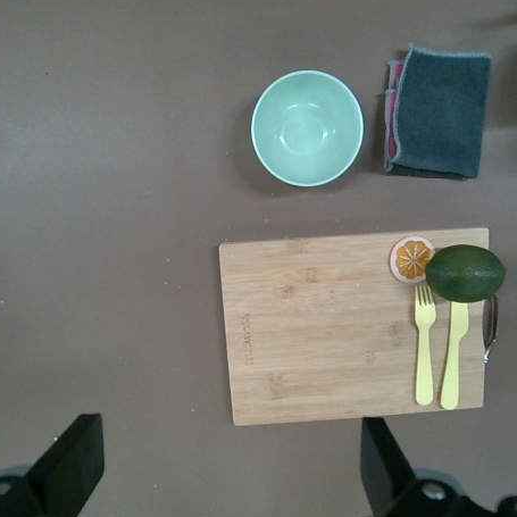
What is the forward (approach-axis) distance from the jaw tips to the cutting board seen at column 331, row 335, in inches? ~15.1 in
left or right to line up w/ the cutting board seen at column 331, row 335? right
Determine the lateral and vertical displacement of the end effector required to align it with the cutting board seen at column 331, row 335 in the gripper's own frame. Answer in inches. 3.8 in right and 2.8 in down
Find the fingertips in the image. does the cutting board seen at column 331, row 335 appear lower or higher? higher
